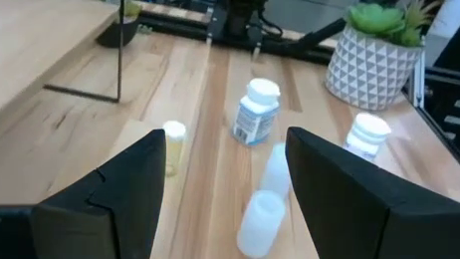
Q1. What is the distance that the fingertips are from the small yellow bottle at 174,128?
A1. Around 24.8 cm to the small yellow bottle at 174,128.

Q2. Would a 20 cm advance of the TCP along its approach vector fall short of the white medicine bottle at 258,109?
A2. yep

Q3. Which direction and how far sideways to align the fingertips with the white medicine bottle at 258,109?
A3. 6.9 cm right to line up with the white medicine bottle at 258,109.

